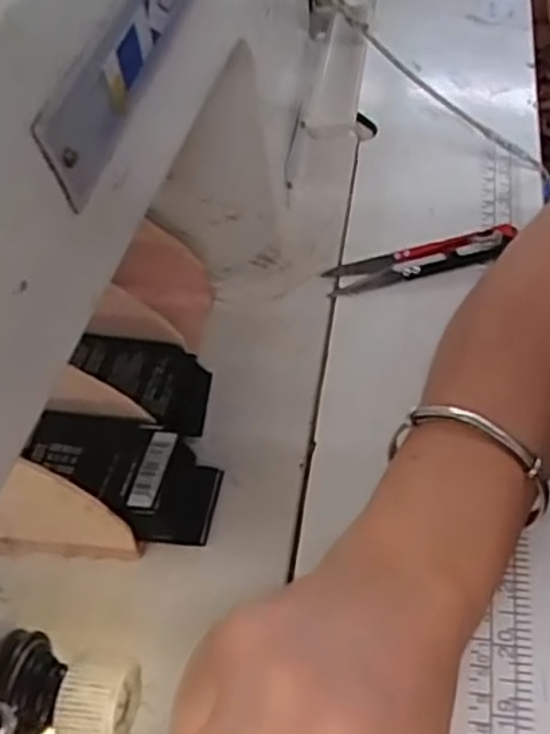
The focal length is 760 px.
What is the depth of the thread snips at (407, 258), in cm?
41.1
